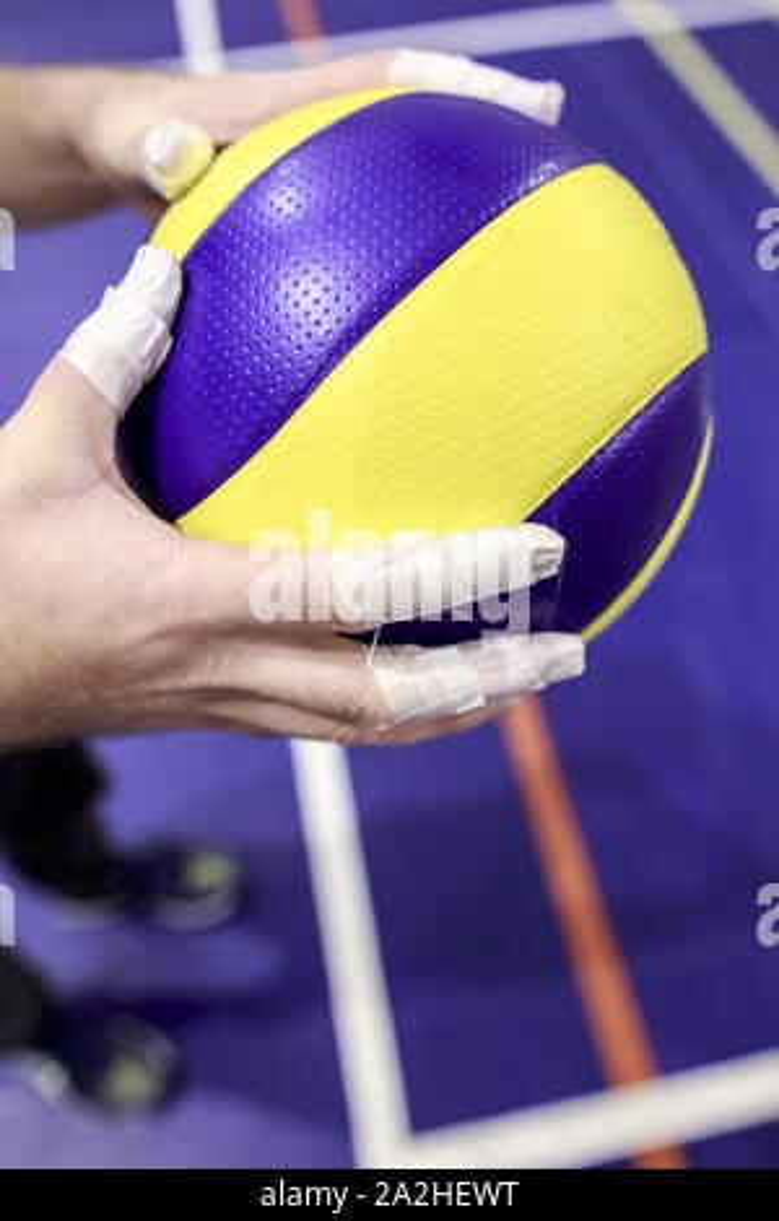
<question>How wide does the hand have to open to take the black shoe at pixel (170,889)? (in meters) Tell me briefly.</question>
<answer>The black shoe at pixel (170,889) is roughly 0.12 m across.</answer>
